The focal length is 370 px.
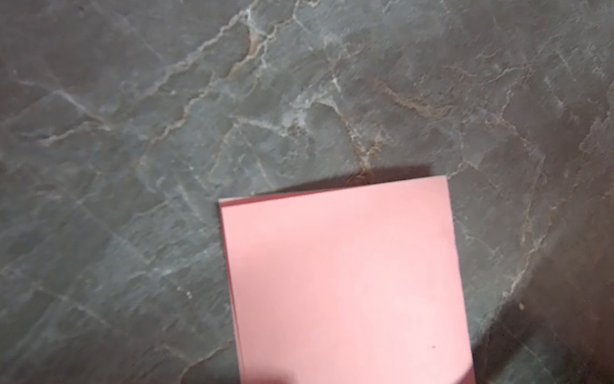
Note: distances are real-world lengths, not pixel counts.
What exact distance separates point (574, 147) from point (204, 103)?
0.148m

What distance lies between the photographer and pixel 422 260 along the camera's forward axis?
118mm

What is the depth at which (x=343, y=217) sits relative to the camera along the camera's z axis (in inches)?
4.40

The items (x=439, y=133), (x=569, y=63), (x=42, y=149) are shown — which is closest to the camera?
(x=42, y=149)

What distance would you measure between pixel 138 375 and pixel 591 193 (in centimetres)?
17.6

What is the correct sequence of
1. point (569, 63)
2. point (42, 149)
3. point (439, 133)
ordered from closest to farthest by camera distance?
point (42, 149)
point (439, 133)
point (569, 63)

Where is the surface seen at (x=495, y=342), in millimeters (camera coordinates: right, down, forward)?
(64, 48, 125)

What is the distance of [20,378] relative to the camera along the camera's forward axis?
0.258ft

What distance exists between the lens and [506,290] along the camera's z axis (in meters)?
0.130

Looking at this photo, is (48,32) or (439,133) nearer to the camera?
(48,32)

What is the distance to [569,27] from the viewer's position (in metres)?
0.169

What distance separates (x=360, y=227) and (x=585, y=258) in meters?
0.099

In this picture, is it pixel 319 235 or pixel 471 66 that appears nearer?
pixel 319 235

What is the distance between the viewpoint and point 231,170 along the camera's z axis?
0.105m

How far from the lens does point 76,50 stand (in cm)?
9.7

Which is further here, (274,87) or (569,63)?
(569,63)

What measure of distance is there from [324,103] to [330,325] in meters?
0.064

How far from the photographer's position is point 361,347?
0.106 metres

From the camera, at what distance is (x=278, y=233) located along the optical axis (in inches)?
4.11

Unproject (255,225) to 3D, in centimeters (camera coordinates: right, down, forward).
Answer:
(-1.4, 0.9, 10.3)

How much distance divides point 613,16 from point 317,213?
17.8 cm

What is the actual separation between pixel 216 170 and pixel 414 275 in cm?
6.8

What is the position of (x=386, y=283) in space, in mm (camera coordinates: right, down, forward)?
(24, 26, 112)
